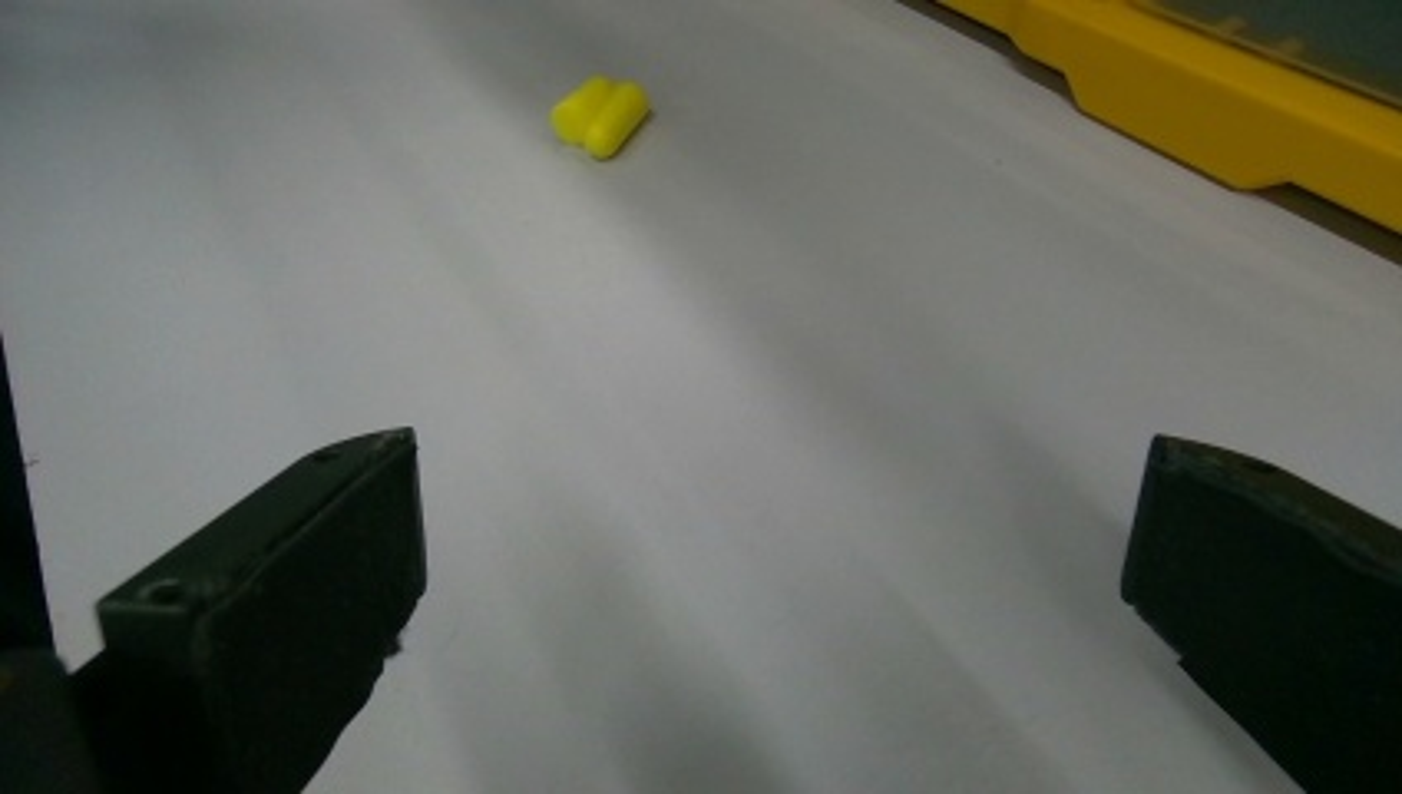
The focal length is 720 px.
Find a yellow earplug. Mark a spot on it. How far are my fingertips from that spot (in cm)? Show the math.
Where the fingertips would meet: pixel (757, 438), depth ≈ 11.2 cm
Yellow earplug: pixel (596, 117), depth ≈ 21.3 cm
Ahead = object depth − fingertip depth = 21.3 − 11.2 = 10.1 cm
Right of the fingertips ≈ -3.9 cm
Down from the fingertips ≈ -8.9 cm
Total distance = √(ahead² + right² + down²) = √(10.1² + (-3.9)² + (-8.9)²) = 14.0 cm
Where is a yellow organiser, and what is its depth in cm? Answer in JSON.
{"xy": [1198, 87], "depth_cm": 17.8}
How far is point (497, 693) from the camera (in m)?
0.128
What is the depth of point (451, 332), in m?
0.181
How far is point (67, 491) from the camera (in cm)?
16.3
